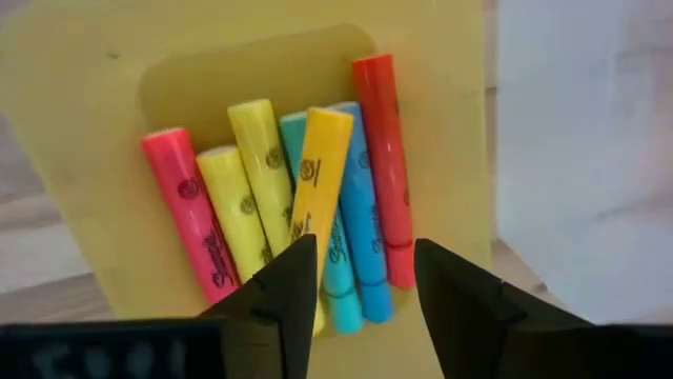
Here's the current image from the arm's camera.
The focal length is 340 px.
(1) Dragging the mouse pointer from the yellow marker @ (250, 115) to the red marker @ (372, 68) in this image, which way would it move, right or left?
Solution: right
(2) If a card slides sideways across the lens and the red marker @ (372, 68) is still visible after the yellow marker @ (250, 115) is hidden, which side did the card come from, right or left?
Solution: left
